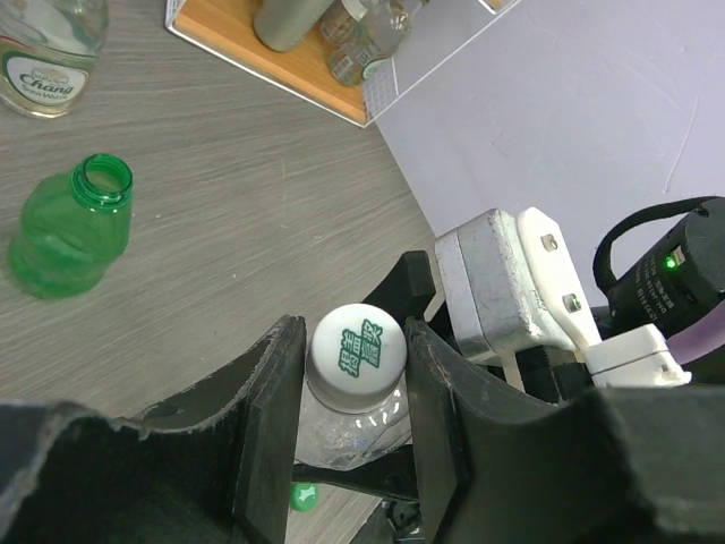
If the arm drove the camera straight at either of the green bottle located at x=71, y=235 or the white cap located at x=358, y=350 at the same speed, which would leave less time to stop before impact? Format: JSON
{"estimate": "the white cap"}
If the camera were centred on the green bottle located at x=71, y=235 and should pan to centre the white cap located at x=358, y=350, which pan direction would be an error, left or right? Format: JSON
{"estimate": "left"}
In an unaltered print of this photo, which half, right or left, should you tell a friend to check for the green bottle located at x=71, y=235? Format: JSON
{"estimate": "left"}
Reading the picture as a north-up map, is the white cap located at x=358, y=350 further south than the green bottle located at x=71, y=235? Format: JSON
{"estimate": "yes"}
